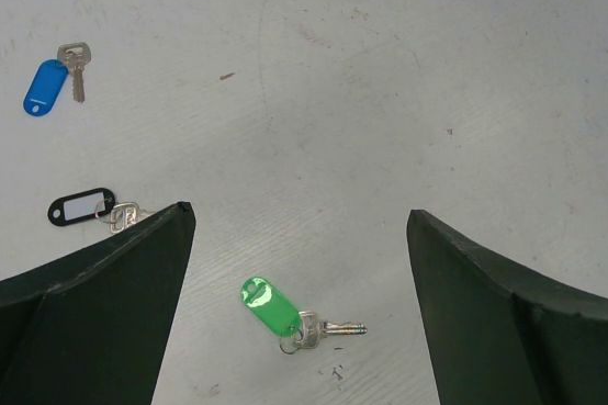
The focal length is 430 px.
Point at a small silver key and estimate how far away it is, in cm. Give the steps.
Pixel: (316, 329)
Edges: (302, 329), (367, 329)
Size in pixels = 367 - 302 = 65 px
Real size ~ 4.5 cm
Distance from the camera = focal length * real size / size in pixels = 430 * 4.5 / 65 = 29.8 cm
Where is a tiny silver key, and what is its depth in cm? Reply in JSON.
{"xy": [75, 55], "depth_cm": 34.8}
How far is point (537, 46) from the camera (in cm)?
37.1
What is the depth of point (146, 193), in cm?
32.1
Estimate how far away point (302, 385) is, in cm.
29.0
